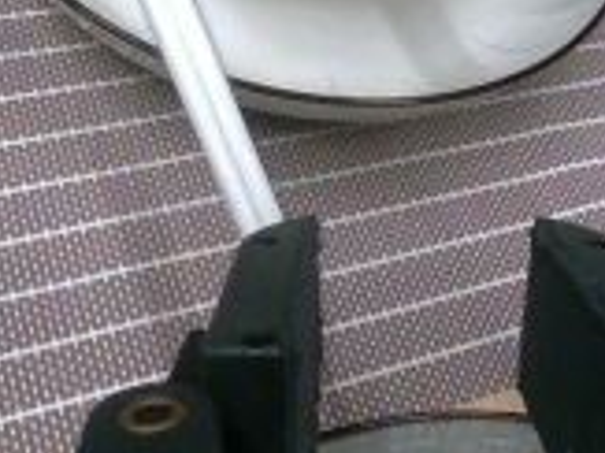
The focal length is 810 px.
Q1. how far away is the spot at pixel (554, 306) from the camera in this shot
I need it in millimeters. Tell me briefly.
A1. 93mm from the camera.

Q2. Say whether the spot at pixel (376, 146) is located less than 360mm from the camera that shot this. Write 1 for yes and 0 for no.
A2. 1

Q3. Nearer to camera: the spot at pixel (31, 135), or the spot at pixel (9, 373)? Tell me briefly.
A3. That would be the spot at pixel (9, 373).

